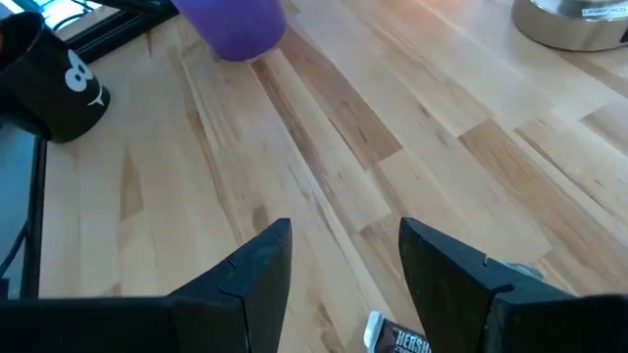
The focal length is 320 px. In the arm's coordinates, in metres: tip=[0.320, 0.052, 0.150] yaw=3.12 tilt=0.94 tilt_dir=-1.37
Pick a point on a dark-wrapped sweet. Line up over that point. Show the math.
Dark-wrapped sweet: at (397, 337)
Spot straight below the gripper: (397, 305)
Offset right in the image ≈ -0.002 m
Offset up in the image ≈ -0.023 m
Image right, in the arm's axes = (cos(yaw), sin(yaw)) = (cos(3.12), sin(3.12)) = (-1.000, 0.022)
Image up, in the arm's axes = (-sin(yaw), cos(yaw)) = (-0.022, -1.000)
Move = offset right × image right + offset up × image up = -0.002 × (-1.000, 0.022) + (-0.023) × (-0.022, -1.000) = (0.003, 0.023) m
Target = tip + move = (0.320, 0.052) + (0.003, 0.023) = (0.323, 0.075) m
Length of the move = √(0.003² + 0.023²) = 0.023 m
Lined up to begin with (within 0.02 m)? 0.023 ≥ 0.02, so no
